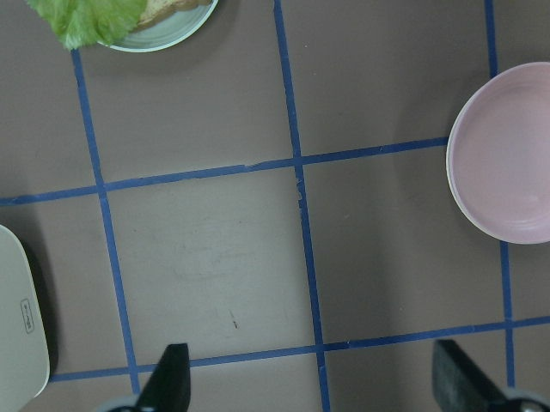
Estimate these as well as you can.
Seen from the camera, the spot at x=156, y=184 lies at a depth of 481 millimetres.
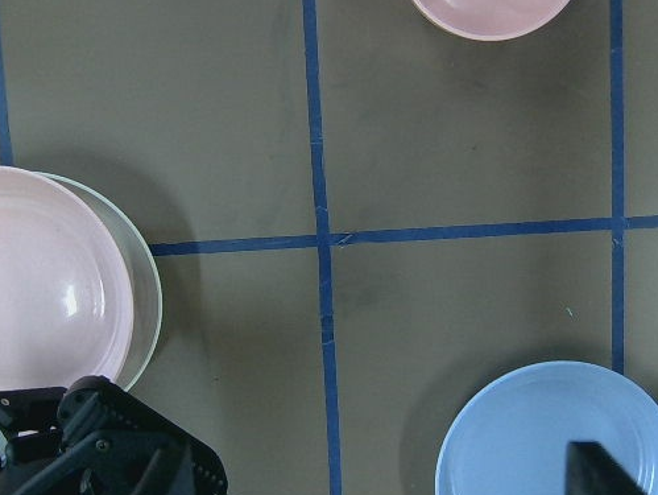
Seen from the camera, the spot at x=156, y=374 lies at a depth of 507 millimetres.
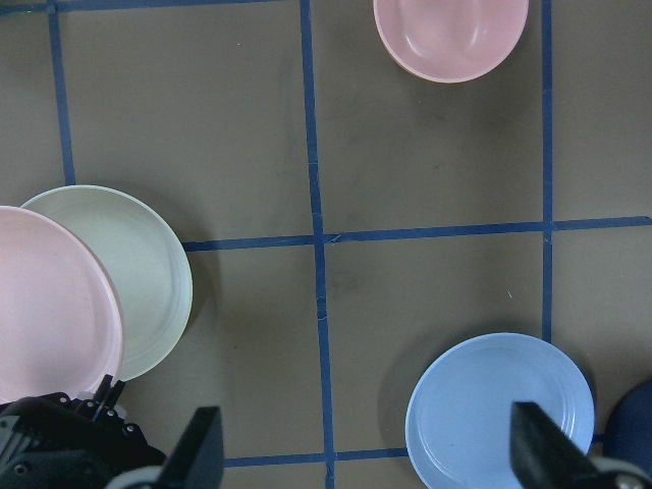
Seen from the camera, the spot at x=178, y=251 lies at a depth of 468 millimetres.
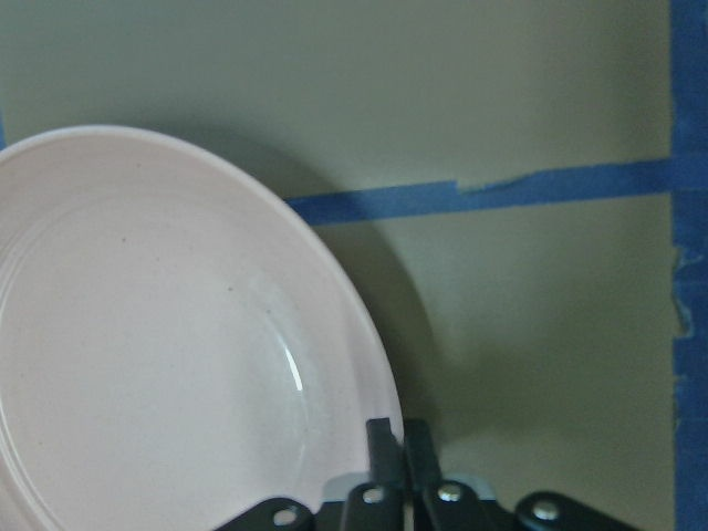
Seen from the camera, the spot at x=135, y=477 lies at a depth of 201 millimetres.
